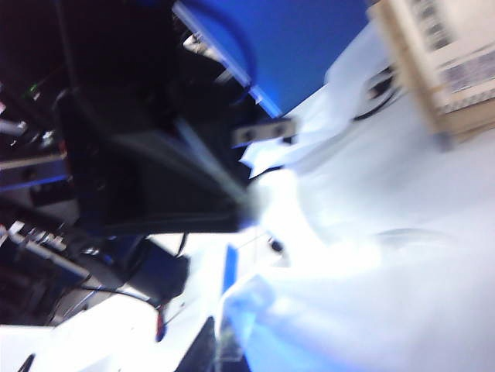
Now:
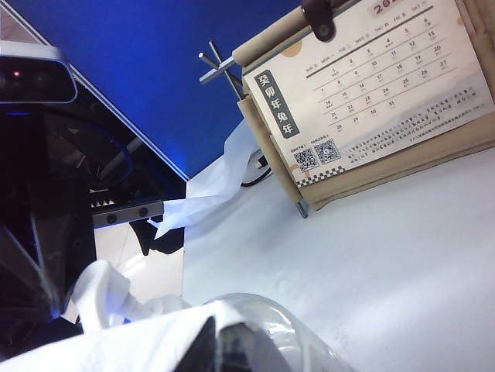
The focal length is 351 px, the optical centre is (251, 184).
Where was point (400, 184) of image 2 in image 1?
out of view
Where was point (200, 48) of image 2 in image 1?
out of view
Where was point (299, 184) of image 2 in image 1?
[440, 110]
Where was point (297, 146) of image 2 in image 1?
[445, 61]
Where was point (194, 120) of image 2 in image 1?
[292, 48]
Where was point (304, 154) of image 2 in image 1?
[454, 71]
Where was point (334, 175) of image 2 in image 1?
[493, 97]
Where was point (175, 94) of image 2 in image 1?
[273, 18]
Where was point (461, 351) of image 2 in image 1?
out of view
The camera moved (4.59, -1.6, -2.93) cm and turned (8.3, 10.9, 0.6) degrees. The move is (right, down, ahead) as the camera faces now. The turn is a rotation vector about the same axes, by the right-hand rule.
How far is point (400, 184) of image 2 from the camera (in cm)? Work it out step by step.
In image 1: out of view, so can't triangulate
Estimated depth: about 29.3 cm
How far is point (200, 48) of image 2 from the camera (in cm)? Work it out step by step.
In image 1: out of view, so can't triangulate
Estimated depth: about 46.5 cm
